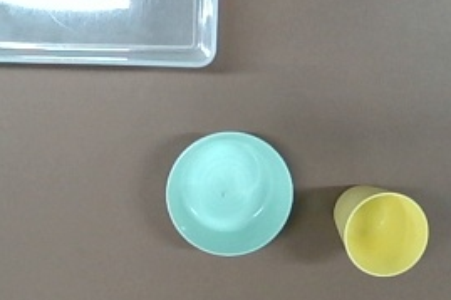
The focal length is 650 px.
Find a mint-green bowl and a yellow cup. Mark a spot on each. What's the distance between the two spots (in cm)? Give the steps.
Mint-green bowl: at (228, 181), depth ≈ 65.7 cm
Yellow cup: at (381, 223), depth ≈ 62.9 cm
Difference across the image ≈ 15.1 cm
Depth difference = 65.7 - 62.9 = 2.8 cm
Distance = sqrt(difference across the image^2 + depth difference^2) = sqrt(15.1^2 + 2.8^2) = 15.4 cm
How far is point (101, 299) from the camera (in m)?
0.671
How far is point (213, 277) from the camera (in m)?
0.670
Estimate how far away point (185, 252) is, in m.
0.666
